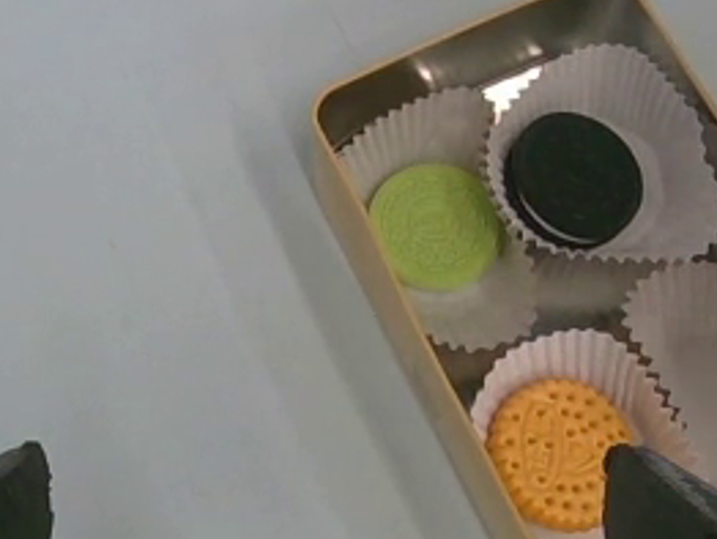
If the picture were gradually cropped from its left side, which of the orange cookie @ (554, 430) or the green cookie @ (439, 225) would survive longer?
the orange cookie
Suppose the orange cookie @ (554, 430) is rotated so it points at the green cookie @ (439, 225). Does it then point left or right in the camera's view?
left
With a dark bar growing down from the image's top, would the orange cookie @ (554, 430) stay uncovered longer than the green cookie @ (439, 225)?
yes
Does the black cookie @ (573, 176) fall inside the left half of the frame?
no
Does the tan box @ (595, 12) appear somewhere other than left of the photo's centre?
yes
